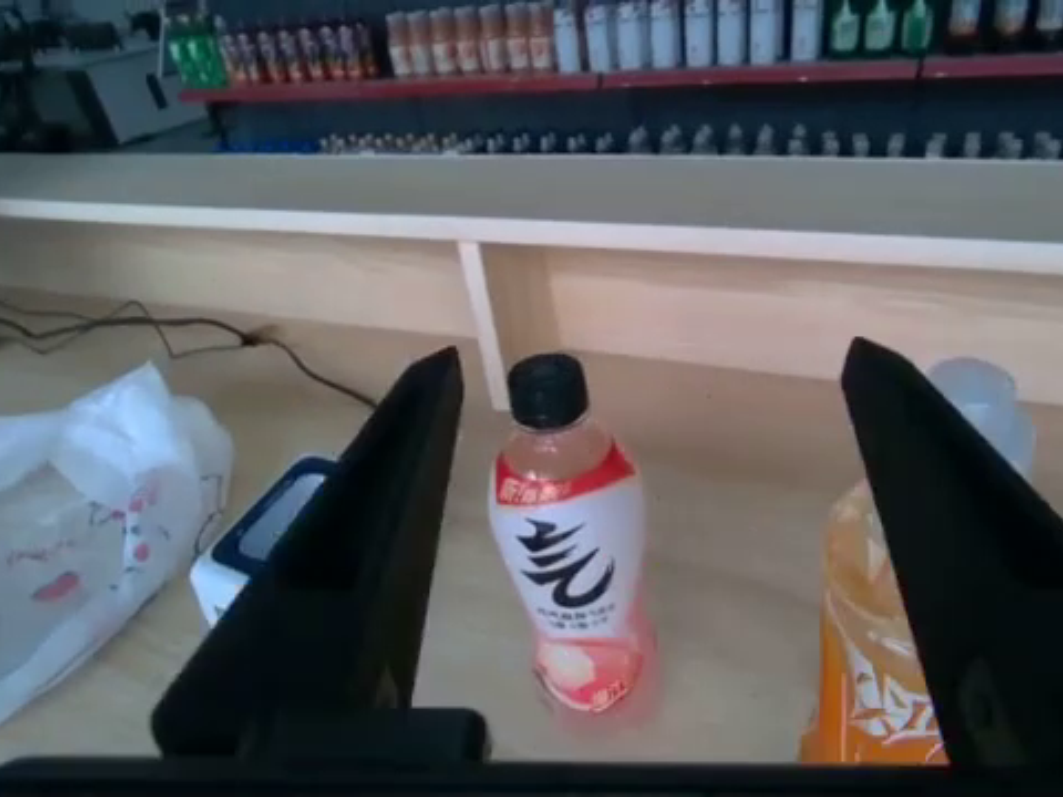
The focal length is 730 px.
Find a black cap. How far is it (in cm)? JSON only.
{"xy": [548, 392], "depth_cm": 26.0}
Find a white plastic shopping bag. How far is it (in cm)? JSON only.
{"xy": [21, 543], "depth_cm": 52.4}
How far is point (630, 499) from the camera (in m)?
0.278
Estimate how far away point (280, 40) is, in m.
2.067
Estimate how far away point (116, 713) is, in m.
0.402
